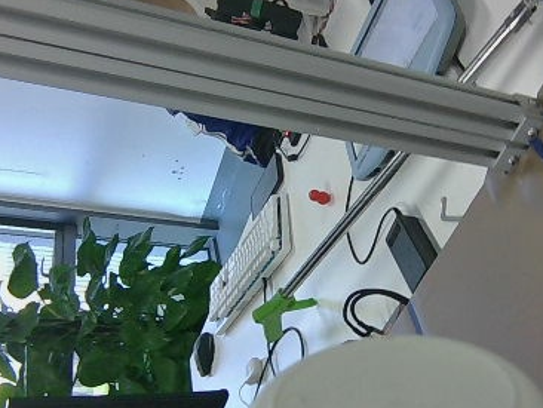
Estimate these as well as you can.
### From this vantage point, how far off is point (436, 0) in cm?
It's about 87.3 cm away.

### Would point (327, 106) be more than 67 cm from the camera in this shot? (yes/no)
no

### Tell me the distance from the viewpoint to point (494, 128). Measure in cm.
The depth is 55.9 cm.

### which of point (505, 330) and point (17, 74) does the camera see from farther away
Probably point (505, 330).

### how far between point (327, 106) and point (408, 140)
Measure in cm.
7.9 cm

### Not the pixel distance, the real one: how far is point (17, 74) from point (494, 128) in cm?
They're about 36.0 cm apart.

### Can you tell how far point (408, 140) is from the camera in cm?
Roughly 56.0 cm from the viewpoint.

